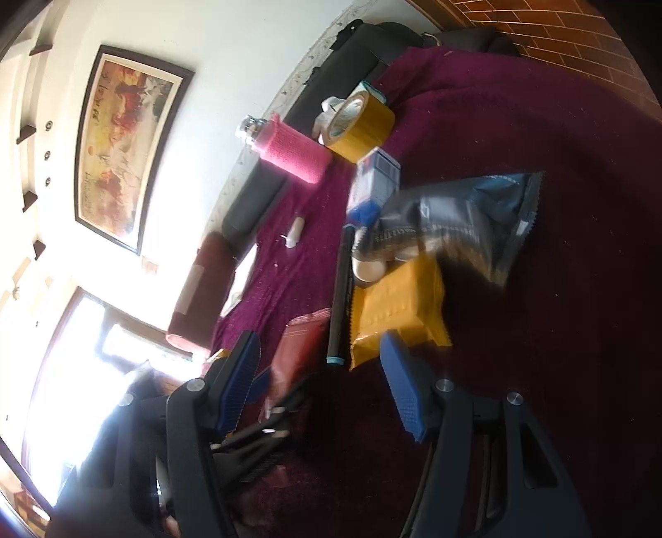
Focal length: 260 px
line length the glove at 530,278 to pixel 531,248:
No glove visible.
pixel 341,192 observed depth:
350 mm.
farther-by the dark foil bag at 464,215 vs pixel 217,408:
47 mm.
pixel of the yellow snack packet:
399,311
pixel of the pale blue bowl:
Not in the image.
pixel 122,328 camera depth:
2817 mm.
